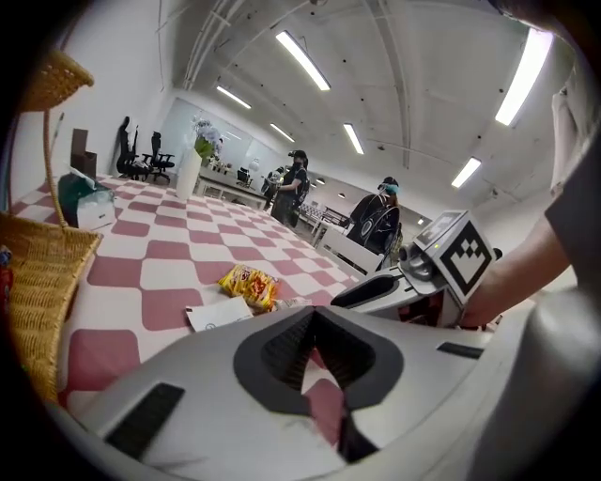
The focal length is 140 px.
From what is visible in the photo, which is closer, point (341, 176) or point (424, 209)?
point (424, 209)

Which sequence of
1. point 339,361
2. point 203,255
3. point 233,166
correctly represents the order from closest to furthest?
point 339,361
point 203,255
point 233,166

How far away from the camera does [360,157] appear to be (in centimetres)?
436.3

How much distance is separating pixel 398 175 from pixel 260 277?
5.013 meters

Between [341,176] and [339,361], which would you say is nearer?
[339,361]

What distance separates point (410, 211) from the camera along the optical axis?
13.853ft

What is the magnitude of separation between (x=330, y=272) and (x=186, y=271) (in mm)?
394

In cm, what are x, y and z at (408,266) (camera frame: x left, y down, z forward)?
(-11.9, 3.7, 15.0)

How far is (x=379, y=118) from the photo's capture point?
2.589m

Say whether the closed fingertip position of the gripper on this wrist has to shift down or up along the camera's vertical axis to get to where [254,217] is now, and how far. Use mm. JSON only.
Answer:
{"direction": "up", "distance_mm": 141}

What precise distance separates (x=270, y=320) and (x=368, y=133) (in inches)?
188.58

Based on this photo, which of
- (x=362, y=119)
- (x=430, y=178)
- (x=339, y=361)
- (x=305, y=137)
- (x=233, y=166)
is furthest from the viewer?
(x=305, y=137)

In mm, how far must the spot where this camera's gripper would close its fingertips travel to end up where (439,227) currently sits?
148

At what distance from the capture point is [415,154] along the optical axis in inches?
118.13

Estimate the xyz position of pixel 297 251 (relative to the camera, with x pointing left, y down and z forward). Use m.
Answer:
(0.048, 0.056, 0.515)

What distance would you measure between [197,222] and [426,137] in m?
3.977

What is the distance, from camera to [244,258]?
1.037ft

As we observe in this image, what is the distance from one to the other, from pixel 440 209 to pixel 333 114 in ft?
13.604

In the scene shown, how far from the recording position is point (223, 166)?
3.667m

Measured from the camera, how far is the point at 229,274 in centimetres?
20.1

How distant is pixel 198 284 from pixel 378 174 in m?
5.078

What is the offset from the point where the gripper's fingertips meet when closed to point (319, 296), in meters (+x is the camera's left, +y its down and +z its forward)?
(-0.014, 0.088, 0.206)

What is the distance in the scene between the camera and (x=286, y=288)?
0.290 m

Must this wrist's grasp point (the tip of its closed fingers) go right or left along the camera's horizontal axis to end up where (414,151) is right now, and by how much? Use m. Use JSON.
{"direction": "right", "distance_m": 2.270}

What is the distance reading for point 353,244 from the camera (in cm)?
77.6

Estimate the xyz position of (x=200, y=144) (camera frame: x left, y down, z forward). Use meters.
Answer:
(0.397, -0.332, 0.384)

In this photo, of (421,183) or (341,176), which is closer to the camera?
(421,183)
